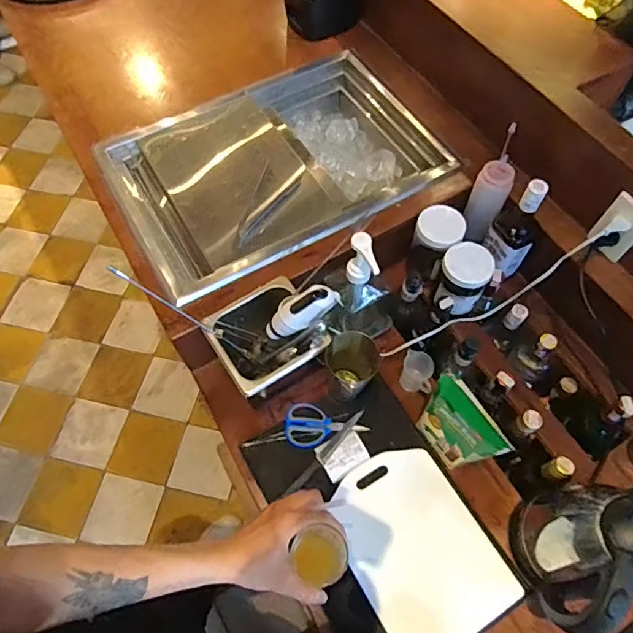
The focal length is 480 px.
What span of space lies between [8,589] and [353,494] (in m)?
0.53

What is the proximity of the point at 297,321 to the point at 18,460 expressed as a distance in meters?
1.26

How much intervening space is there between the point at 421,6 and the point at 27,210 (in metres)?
1.76

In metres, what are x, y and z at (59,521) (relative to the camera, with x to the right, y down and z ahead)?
(-0.769, 0.611, 1.439)

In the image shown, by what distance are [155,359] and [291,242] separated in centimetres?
100.2

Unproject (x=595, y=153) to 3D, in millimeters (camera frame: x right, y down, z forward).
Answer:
(484, -284, 836)

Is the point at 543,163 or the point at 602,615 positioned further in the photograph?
the point at 543,163

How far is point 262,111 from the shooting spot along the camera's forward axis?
1102 mm

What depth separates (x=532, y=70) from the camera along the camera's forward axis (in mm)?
960

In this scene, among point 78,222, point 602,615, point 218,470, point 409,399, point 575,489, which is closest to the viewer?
point 602,615

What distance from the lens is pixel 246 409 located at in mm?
916

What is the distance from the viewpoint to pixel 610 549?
23.38 inches

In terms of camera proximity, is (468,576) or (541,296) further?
(541,296)

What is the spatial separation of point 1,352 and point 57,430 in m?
0.40

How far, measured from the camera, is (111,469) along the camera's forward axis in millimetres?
1540

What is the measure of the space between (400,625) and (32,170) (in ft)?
8.04

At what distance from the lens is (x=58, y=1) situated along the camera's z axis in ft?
4.16

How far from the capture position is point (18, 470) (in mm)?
1516

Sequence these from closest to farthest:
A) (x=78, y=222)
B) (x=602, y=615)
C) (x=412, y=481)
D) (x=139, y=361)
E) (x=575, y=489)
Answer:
(x=602, y=615), (x=575, y=489), (x=412, y=481), (x=139, y=361), (x=78, y=222)

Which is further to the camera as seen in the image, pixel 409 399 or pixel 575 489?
pixel 409 399

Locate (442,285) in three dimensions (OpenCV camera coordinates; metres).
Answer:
(0.238, -0.058, 0.910)

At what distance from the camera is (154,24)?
1.23 meters

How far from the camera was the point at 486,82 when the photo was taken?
102.5 cm
